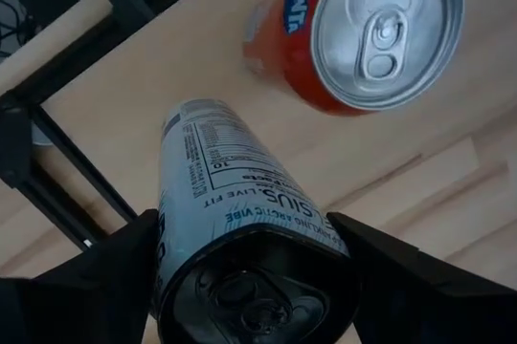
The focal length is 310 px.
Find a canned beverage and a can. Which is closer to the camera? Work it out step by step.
Canned beverage: at (359, 53), depth ≈ 10.4 cm
Can: at (258, 286), depth ≈ 8.0 cm
Comparison: 8.0 < 10.4
Closer to the camera: can
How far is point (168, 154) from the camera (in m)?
0.133
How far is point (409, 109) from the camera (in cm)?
24.2
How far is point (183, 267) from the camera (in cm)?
7.4
